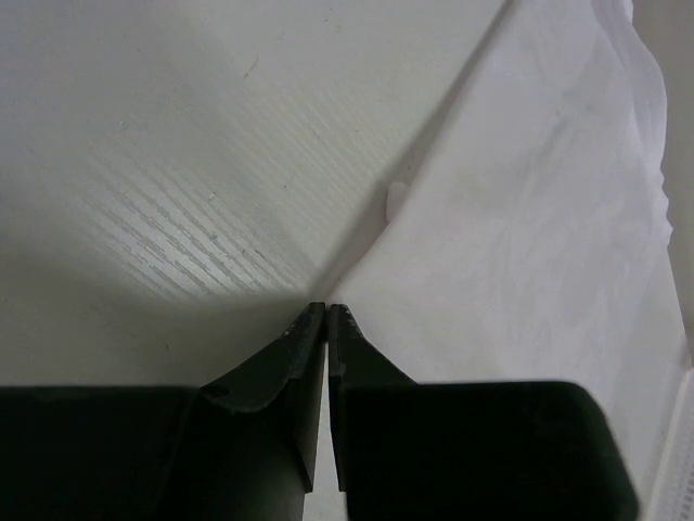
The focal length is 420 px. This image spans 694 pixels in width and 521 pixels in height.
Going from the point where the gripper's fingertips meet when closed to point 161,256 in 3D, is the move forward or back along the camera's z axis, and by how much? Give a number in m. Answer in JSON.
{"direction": "back", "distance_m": 0.034}

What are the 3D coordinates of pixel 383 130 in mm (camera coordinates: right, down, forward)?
(17, -53, 164)

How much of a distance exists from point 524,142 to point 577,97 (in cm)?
8.0

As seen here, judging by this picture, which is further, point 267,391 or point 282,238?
point 282,238

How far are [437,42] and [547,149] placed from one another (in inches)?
4.29

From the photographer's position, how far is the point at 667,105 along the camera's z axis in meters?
0.374

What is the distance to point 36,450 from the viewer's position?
0.031 m

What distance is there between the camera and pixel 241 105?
0.125 metres

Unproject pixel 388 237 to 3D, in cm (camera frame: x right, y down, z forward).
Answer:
(2.0, -1.2, 16.8)

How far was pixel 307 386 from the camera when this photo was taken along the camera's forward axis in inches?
3.89

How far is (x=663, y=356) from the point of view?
0.512 metres

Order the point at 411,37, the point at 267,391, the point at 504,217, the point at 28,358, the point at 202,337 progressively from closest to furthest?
1. the point at 267,391
2. the point at 28,358
3. the point at 202,337
4. the point at 411,37
5. the point at 504,217

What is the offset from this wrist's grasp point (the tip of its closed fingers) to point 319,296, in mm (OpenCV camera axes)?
(-2, -6, 3)

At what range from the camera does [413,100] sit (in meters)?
0.173

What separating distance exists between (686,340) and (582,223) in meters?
0.459

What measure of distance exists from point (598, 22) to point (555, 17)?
6.4cm

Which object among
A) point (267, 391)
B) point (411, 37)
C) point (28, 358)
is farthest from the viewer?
point (411, 37)

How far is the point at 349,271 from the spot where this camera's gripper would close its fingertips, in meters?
0.020

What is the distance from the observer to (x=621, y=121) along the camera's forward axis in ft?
1.073

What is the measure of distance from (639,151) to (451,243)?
27.9cm

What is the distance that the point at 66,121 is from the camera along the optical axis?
98 mm

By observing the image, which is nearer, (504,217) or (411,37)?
(411,37)

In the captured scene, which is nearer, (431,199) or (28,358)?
(28,358)

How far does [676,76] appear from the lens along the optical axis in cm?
35.3

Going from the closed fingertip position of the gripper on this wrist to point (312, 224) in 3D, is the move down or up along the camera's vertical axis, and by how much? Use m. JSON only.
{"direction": "up", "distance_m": 0.031}

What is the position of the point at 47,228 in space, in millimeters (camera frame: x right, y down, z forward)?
(-68, -9, 98)

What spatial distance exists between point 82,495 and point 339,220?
0.131 m
